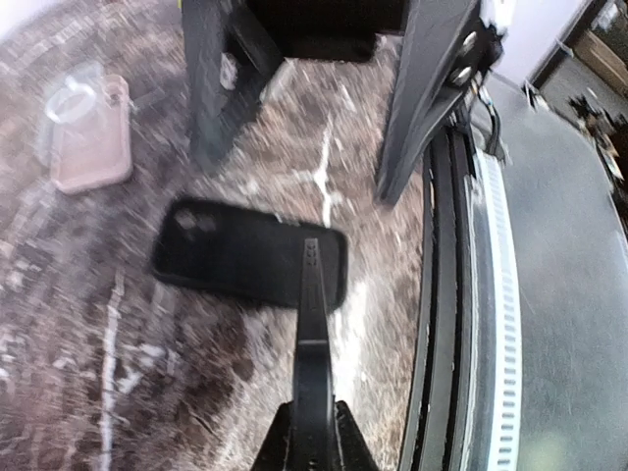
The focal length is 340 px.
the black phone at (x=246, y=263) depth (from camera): 10.1 inches
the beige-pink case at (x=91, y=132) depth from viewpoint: 11.1 inches
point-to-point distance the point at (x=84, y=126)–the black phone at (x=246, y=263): 9.1 inches
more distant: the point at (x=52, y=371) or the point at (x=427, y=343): the point at (x=427, y=343)
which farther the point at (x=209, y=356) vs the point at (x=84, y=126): the point at (x=84, y=126)
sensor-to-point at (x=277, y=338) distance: 9.3 inches
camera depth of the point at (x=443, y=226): 13.0 inches
